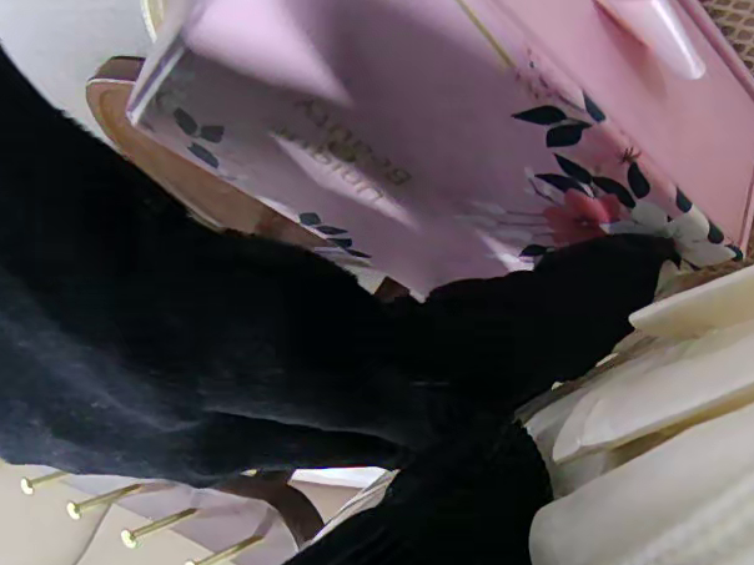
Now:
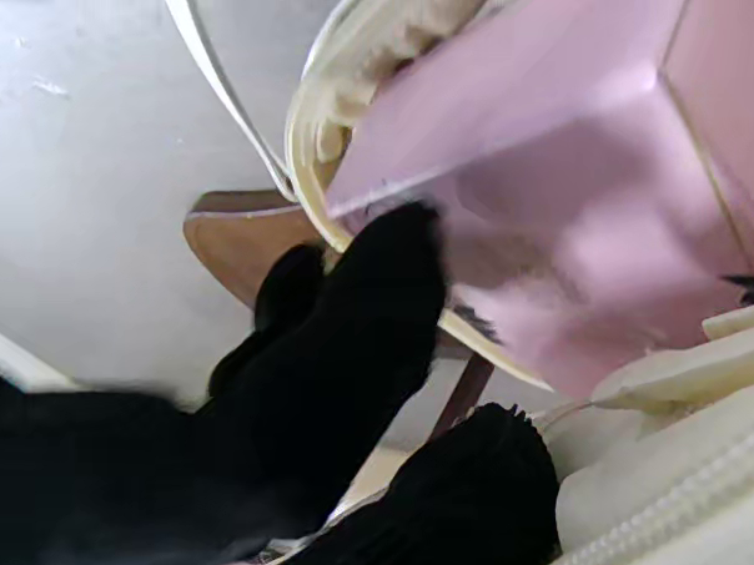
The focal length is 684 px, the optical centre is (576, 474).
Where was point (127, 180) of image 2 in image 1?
[28, 35]
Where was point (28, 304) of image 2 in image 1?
out of view
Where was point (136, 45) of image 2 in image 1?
out of view
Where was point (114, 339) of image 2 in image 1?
hidden
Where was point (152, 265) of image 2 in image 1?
hidden
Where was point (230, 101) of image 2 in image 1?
out of view
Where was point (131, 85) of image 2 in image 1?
out of view
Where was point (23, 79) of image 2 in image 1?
out of view
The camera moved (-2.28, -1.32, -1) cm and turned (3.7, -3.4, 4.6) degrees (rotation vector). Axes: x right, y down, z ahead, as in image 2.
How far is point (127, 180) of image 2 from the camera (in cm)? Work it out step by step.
Same point in image 1: (28, 35)
Lens distortion: too large to triangulate
Depth by eye ≈ 39.7 cm
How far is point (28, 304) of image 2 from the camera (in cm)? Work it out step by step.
Same point in image 1: out of view, so can't triangulate
Depth by eye ≈ 69.0 cm
